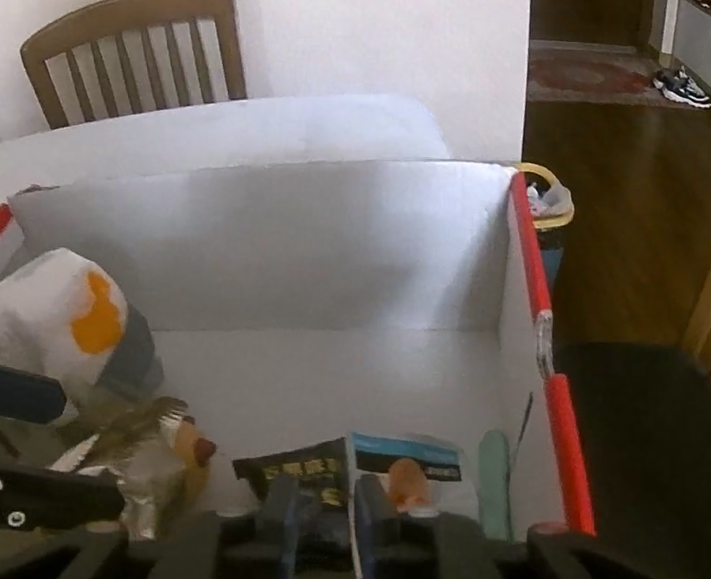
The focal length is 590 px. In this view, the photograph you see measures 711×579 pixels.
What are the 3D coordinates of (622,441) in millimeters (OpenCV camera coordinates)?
(308, 166, 610)

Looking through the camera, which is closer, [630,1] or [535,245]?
[535,245]

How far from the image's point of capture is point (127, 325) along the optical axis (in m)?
0.258

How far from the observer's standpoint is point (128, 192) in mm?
290

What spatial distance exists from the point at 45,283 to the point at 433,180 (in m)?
0.180

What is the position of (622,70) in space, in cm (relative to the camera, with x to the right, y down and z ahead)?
(125.3, -105.3, 244.7)

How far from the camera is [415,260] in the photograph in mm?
308

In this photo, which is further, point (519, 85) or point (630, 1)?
point (630, 1)

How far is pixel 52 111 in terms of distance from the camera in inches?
43.55

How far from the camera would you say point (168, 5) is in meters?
1.050

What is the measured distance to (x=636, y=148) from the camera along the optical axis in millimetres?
1984

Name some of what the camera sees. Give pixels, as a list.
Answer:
- clear packet [409, 473]

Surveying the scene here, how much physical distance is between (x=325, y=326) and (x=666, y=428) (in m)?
0.494

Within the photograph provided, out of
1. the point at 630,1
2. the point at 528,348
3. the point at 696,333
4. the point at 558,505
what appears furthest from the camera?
the point at 630,1

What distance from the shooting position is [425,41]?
3.881 feet

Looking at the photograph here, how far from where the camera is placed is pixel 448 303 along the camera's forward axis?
1.066 feet

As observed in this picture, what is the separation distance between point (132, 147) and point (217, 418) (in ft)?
1.187

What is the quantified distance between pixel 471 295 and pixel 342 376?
8.4 centimetres
